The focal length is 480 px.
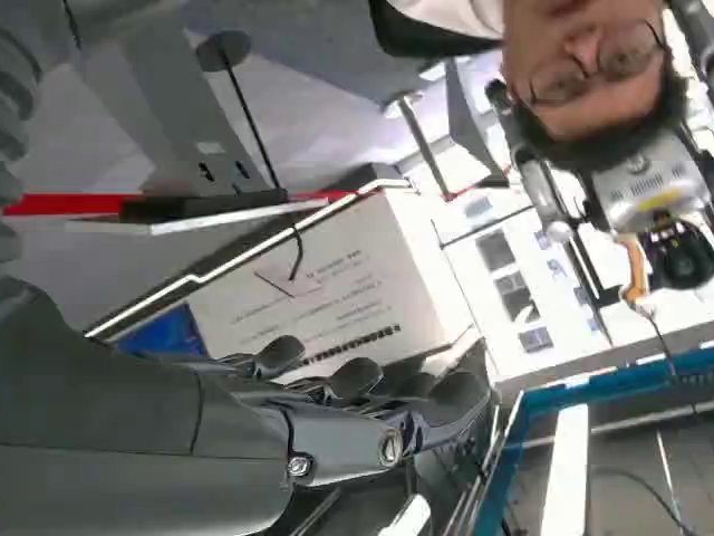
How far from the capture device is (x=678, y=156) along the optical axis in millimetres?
1446

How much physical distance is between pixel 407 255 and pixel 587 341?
2.04 m

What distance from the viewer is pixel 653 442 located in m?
3.31

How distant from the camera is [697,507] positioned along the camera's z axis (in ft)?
8.64

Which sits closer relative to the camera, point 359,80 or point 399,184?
point 359,80

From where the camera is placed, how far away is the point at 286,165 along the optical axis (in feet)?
13.49

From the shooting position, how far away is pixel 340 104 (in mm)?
3396

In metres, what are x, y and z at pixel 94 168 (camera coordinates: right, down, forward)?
(-1.514, -0.575, 2.721)

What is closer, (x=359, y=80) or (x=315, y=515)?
(x=359, y=80)

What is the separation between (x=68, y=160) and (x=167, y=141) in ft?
6.39

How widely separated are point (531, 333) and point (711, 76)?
160.02 inches

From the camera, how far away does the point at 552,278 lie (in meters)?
5.08

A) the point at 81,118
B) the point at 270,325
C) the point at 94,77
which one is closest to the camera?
the point at 94,77

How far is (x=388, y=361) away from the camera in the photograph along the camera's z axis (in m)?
5.16

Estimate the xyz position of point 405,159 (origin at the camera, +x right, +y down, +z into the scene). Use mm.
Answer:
(554, -1255, 5600)

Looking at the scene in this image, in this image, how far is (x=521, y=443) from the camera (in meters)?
3.63

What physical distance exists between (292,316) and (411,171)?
85.31 inches

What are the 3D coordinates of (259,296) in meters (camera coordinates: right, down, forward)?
(-1.183, 0.344, 5.801)

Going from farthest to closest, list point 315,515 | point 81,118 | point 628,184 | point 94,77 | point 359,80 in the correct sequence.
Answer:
point 315,515, point 359,80, point 81,118, point 628,184, point 94,77

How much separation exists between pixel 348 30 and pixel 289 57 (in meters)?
0.34

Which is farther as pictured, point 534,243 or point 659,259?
point 534,243

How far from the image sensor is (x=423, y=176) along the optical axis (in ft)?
18.19

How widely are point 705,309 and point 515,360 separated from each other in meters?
1.82
